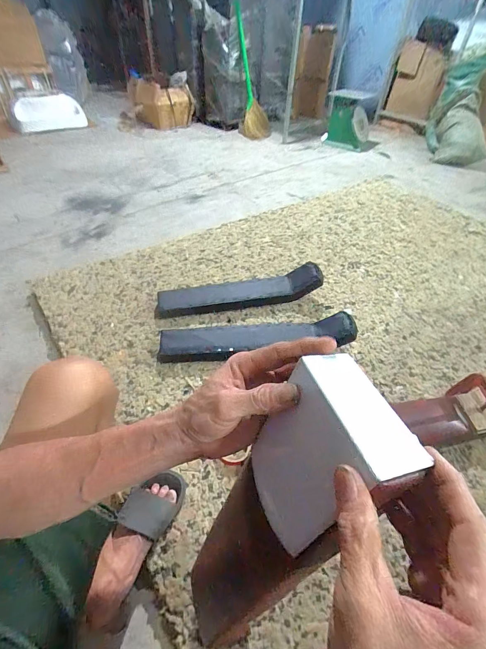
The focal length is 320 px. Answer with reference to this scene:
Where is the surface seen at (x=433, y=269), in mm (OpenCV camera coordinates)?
(828, -242, 1368)

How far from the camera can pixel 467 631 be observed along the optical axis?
13.9cm

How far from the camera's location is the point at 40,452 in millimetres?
310

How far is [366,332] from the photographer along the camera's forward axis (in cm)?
108.6

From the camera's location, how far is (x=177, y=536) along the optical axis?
646 mm

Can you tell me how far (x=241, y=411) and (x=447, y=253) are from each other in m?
1.591

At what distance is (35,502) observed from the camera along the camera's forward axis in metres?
0.299

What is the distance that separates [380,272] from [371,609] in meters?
1.346

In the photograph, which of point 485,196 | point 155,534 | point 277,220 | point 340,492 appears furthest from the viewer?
point 485,196

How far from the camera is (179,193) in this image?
1.946 meters

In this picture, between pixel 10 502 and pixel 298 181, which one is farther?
pixel 298 181

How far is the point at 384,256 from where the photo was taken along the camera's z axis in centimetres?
143.5

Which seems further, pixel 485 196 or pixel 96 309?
pixel 485 196

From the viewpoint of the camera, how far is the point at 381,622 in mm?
149

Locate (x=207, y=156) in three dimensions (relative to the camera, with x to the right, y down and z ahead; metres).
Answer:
(-0.270, -1.285, 2.398)

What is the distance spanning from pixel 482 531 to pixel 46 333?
3.976ft

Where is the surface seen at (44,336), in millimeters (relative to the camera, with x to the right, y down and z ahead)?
(-675, 38, 1069)

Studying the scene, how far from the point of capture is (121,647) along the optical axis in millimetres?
559

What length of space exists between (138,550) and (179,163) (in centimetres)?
243.1

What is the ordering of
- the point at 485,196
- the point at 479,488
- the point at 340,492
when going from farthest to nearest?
the point at 485,196 > the point at 479,488 > the point at 340,492

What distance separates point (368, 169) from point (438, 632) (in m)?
2.744

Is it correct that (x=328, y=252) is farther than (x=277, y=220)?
No

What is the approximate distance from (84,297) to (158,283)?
0.906 feet
